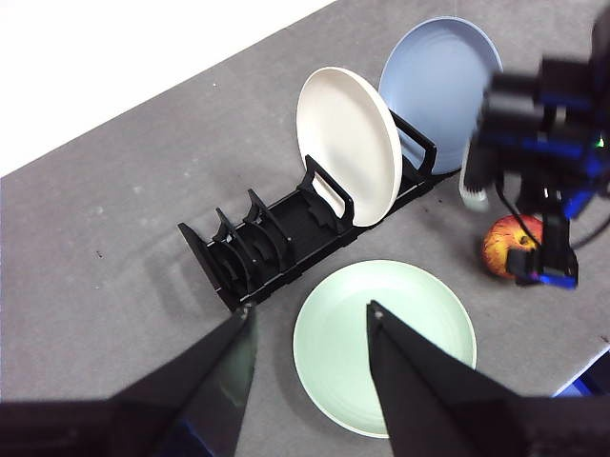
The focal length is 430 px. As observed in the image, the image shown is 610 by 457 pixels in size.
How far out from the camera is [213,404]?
90 mm

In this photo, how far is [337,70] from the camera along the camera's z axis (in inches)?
19.45

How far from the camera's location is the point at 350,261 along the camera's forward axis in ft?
1.894

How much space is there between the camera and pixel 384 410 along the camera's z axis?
0.365 feet

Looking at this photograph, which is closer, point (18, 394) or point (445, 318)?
point (445, 318)

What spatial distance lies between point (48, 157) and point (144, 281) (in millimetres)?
362

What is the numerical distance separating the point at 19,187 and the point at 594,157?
0.834m

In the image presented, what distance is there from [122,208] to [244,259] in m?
0.254

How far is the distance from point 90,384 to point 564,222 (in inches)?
22.16

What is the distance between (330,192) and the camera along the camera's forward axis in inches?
23.46

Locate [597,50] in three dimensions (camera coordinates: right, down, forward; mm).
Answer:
(202, -127, 307)

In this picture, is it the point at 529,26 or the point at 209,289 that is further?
the point at 529,26

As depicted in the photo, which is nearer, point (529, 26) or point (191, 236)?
point (191, 236)

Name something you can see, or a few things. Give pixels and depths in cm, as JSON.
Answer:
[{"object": "plate rack", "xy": [285, 238], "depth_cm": 52.8}]

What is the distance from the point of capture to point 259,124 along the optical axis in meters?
0.753

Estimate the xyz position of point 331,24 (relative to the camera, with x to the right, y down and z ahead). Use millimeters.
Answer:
(39, -417, 883)

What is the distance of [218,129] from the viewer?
2.498ft

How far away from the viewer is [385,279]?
1.778ft
